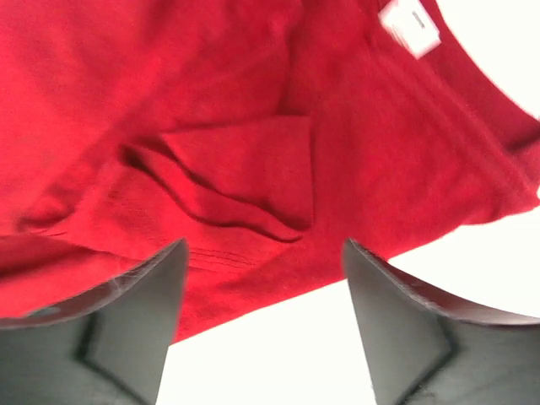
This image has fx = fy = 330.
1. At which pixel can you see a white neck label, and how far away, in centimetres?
(411, 24), 15.9 centimeters
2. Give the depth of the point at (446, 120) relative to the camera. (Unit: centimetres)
The point at (446, 120) is at a depth of 16.9 centimeters.
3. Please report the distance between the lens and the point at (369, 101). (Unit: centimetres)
In this image, the depth of the point at (369, 101) is roughly 16.7 centimeters.
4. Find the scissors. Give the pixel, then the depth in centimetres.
No scissors in view, so I can't say.
